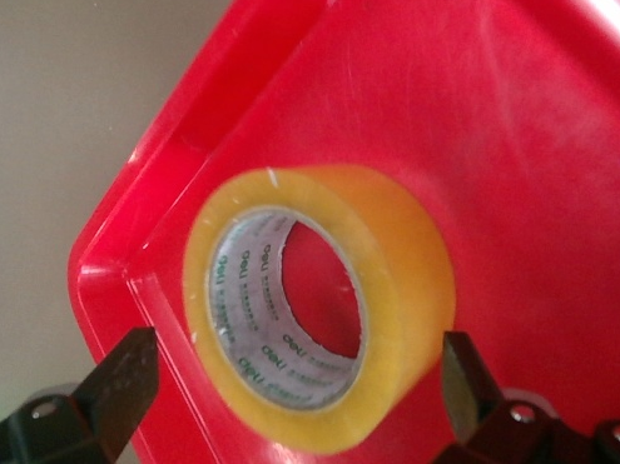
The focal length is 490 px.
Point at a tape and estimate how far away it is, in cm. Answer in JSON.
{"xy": [415, 277], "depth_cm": 17.5}
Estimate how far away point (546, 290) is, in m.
0.182
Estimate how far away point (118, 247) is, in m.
0.309
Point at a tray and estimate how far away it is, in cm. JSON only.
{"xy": [534, 114], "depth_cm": 18.1}
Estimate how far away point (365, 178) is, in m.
0.203
